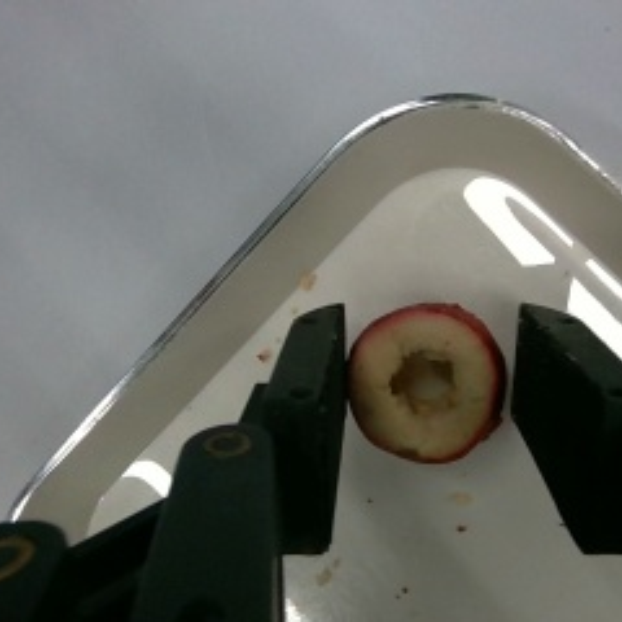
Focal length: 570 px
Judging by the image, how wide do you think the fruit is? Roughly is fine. Around 2 cm across.
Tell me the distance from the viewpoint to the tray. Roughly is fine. The tray sits about 12 cm away.
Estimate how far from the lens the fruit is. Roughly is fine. 10 cm or so.
